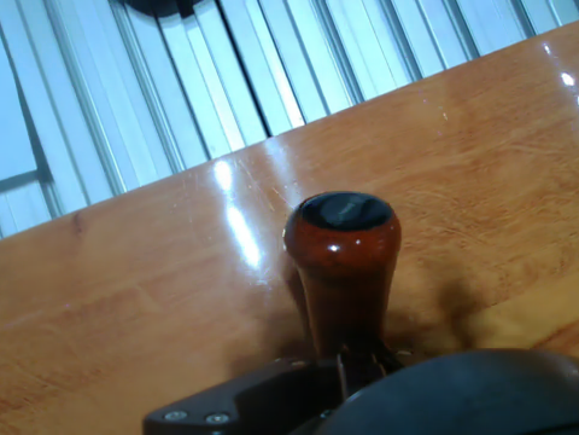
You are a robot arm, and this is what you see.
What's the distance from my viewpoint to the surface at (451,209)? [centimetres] 39.0 cm
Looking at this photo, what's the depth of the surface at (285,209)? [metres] 0.385 m
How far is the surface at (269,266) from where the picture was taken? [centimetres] 38.0 cm
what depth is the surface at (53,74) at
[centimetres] 38.9 cm
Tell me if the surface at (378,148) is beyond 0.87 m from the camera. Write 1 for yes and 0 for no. 0
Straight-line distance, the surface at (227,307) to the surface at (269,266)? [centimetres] 4.1 cm
